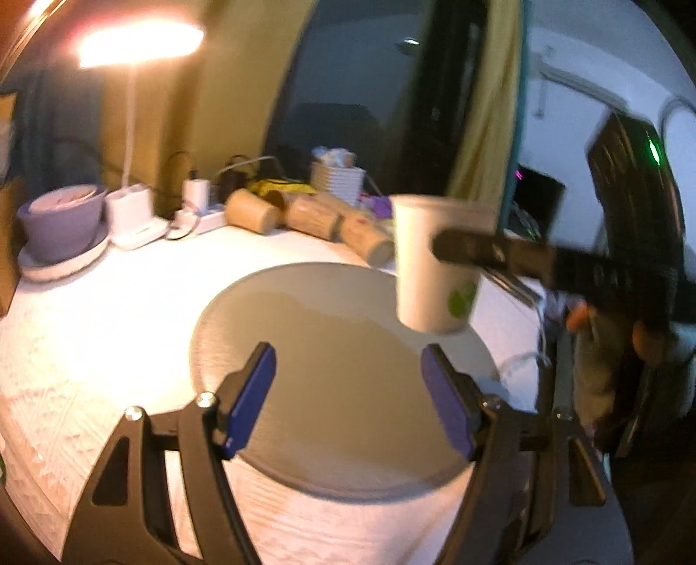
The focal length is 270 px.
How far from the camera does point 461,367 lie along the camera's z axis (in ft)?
0.79

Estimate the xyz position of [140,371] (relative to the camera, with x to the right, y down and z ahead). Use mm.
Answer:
(-159, 68, 155)

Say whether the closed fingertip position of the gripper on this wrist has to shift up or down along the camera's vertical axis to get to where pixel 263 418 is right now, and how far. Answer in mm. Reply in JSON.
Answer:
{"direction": "down", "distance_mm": 56}

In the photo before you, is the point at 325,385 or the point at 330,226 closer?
the point at 325,385

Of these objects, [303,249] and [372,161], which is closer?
[303,249]

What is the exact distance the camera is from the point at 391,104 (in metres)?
0.99

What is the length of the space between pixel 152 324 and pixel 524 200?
217.2 cm

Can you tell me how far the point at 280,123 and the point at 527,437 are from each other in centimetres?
65.2

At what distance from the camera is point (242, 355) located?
0.20 meters

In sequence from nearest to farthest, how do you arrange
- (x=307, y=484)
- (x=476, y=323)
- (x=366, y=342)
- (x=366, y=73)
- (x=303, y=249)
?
1. (x=307, y=484)
2. (x=366, y=342)
3. (x=476, y=323)
4. (x=303, y=249)
5. (x=366, y=73)

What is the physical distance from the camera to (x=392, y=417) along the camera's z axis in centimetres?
18.2

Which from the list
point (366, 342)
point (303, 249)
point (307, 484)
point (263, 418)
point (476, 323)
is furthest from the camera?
point (303, 249)

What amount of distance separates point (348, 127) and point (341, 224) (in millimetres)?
632

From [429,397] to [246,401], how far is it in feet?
0.56

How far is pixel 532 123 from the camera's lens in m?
1.54

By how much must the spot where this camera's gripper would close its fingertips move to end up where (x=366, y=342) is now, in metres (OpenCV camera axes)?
(0.021, 0.021, 0.124)

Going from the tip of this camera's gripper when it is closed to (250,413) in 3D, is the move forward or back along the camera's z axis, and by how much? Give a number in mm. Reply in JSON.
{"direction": "back", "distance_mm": 49}

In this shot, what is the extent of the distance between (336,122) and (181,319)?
83.4 cm

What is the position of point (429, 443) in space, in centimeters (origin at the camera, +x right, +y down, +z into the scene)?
(6.2, 11.7, 16.5)

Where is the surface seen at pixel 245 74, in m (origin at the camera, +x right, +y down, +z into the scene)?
(-0.175, -0.370, 0.340)

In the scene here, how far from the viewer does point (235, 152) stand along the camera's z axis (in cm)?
43.6

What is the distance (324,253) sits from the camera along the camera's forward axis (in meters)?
0.43

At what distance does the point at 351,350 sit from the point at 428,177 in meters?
1.14

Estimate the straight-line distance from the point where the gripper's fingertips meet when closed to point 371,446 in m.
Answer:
0.08

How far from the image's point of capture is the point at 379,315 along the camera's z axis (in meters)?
0.30

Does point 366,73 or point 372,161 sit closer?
point 366,73

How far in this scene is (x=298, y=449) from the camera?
14.5 centimetres
